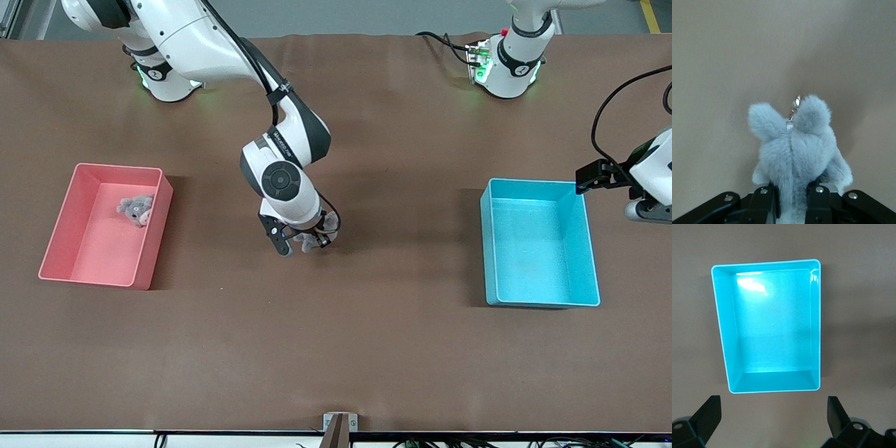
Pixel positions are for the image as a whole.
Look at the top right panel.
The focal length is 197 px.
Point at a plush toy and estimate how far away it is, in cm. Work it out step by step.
Pixel: (798, 142)
Edge pixels: (753, 172), (835, 143)
Size in the image = √((835 - 753)² + (172 - 143)²) = 87 px
Real size ≈ 6.3 cm
Distance = focal length × real size / size in the image = 197 × 6.3 / 87 = 14.3 cm
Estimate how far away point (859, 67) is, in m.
0.198
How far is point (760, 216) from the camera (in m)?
0.087
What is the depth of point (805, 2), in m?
0.183
